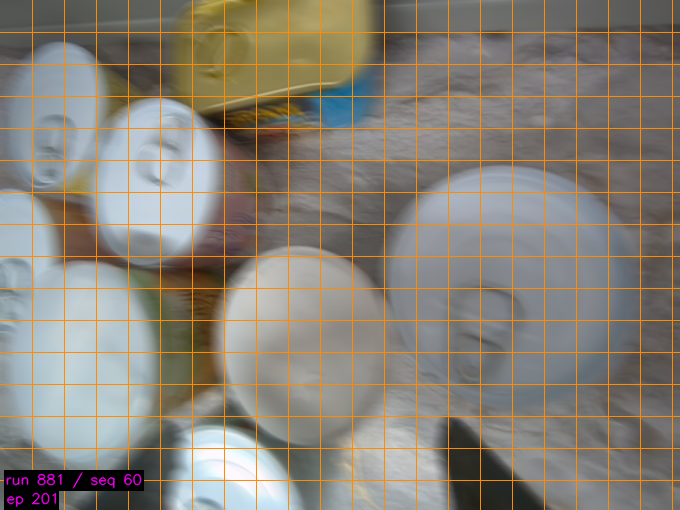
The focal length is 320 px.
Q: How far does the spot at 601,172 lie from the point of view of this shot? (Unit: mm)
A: Around 165 mm
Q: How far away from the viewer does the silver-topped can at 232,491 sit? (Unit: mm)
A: Around 129 mm
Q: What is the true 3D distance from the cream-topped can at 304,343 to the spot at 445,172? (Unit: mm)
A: Around 118 mm
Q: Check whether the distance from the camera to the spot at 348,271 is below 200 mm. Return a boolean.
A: True
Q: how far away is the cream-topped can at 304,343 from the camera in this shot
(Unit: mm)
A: Around 112 mm
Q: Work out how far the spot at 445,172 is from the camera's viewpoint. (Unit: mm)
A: Around 178 mm
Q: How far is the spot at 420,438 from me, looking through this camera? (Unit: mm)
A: Around 174 mm
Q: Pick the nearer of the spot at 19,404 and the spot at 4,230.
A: The spot at 19,404
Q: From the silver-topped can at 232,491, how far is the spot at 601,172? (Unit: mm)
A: Around 213 mm
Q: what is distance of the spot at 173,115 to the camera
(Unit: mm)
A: Around 144 mm
